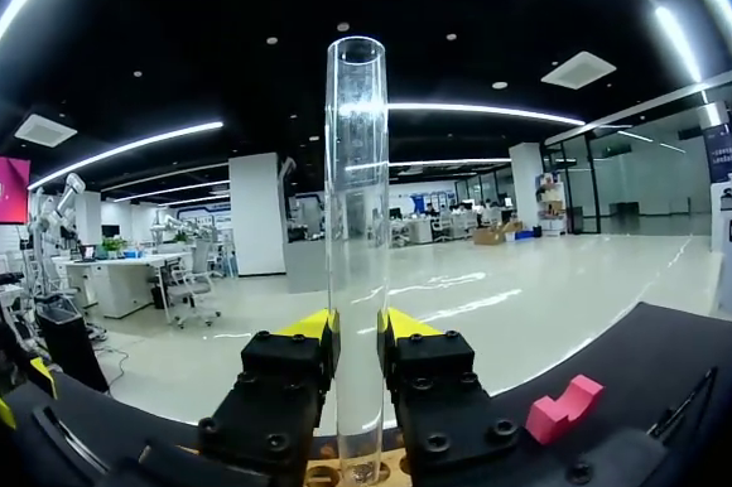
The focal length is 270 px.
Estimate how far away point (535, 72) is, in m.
3.036
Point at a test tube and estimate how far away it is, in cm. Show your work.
Position in the image: (355, 66)
Opposite edges: (326, 261), (387, 260)
Apparent size = sqrt((387 - 326)^2 + (261 - 260)^2) = 61 px
Actual size: about 2.2 cm
Distance from the camera = focal length * actual size / apparent size = 270 * 2.2 / 61 = 9.7 cm
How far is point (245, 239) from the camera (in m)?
4.688
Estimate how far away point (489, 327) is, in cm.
196.7
